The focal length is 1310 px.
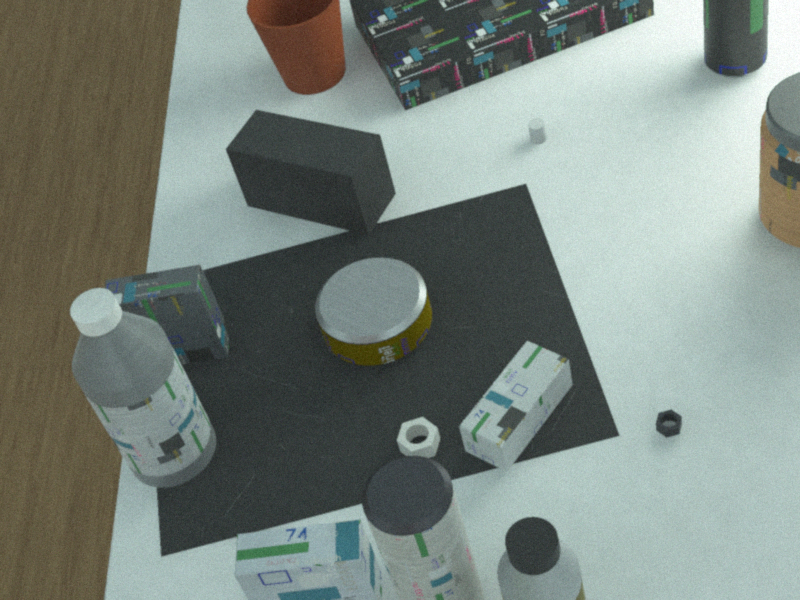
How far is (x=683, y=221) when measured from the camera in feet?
3.35

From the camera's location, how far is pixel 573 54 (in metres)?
1.18

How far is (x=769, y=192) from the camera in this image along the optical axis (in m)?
0.96

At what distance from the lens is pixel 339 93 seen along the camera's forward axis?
3.947 ft

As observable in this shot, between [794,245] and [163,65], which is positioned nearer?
[794,245]

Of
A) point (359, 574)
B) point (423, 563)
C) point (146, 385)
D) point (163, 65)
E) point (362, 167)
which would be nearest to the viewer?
point (423, 563)

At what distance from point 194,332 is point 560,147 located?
0.34 m

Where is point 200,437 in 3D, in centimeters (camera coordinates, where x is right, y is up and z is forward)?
(-14.2, -9.8, 93.5)

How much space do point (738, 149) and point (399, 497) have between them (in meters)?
0.48

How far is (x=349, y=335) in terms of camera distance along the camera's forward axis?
0.96 meters

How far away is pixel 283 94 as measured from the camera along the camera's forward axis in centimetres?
121.7

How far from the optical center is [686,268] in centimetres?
98.8

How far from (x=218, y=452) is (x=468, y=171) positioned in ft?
1.06

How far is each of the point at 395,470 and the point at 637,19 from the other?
59.8 cm

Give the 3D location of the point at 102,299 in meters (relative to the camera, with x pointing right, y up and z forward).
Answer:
(-0.192, 0.000, 0.848)

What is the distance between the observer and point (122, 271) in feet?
7.88

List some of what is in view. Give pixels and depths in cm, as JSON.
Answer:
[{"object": "can", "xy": [374, 311], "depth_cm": 97.1}, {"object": "cup", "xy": [302, 45], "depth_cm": 115.6}]
